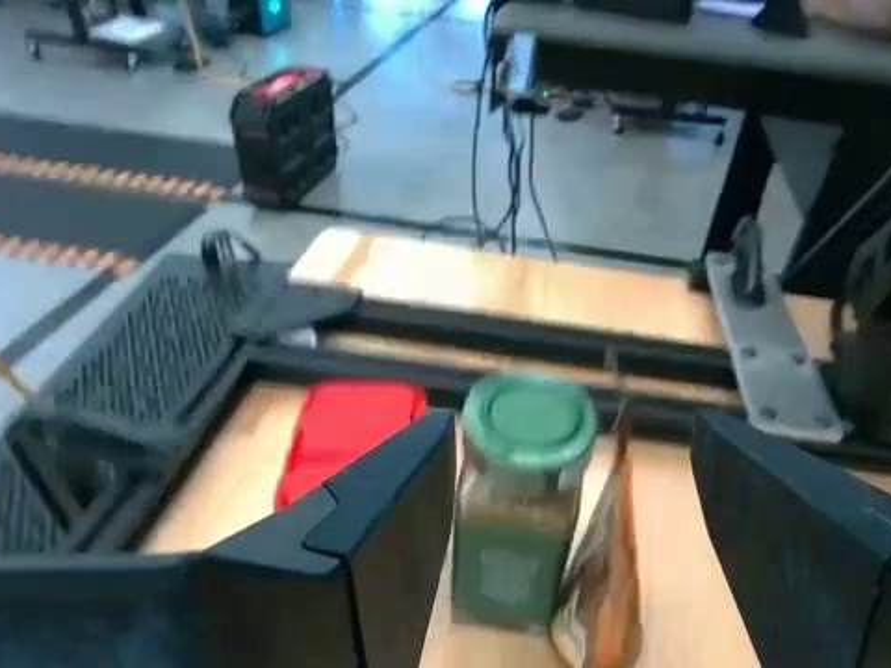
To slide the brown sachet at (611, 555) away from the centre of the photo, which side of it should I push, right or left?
left

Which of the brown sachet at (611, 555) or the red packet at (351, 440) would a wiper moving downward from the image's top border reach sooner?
the red packet

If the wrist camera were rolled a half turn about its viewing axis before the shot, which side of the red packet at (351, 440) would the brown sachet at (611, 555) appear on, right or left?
left

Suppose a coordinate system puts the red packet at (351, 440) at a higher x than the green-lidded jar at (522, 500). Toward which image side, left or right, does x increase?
left

